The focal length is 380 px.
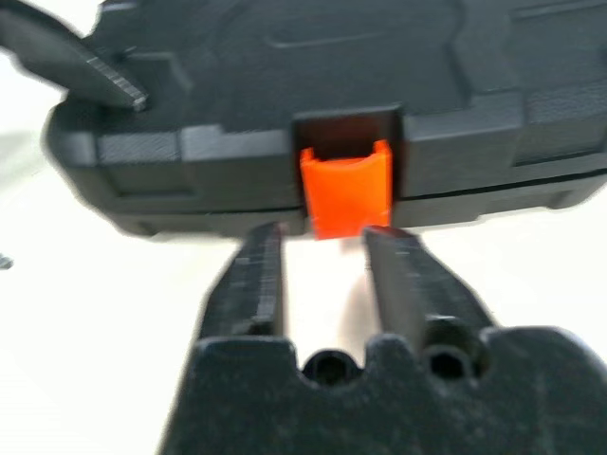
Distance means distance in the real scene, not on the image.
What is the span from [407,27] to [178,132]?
9.7 cm

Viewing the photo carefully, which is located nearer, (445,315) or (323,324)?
(445,315)

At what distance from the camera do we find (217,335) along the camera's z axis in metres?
0.07

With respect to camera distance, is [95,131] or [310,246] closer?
[95,131]

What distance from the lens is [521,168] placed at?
0.13 meters

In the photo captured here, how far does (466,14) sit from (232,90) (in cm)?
9.6

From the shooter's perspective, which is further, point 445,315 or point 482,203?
point 482,203

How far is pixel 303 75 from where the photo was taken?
13.4 centimetres

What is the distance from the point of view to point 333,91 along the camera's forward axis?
127 millimetres

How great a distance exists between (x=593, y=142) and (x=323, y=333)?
11.4 cm

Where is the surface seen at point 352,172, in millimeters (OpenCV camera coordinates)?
(17, -18, 121)

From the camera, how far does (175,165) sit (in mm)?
127

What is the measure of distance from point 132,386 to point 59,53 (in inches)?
4.77

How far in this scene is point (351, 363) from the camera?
0.07 meters

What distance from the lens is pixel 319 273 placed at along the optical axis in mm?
155

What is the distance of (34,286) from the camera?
0.540 ft

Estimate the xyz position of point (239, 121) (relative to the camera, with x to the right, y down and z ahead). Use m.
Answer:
(-0.020, -0.035, 0.125)

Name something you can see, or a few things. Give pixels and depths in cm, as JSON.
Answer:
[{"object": "orange latch", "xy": [346, 191], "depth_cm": 12.7}]
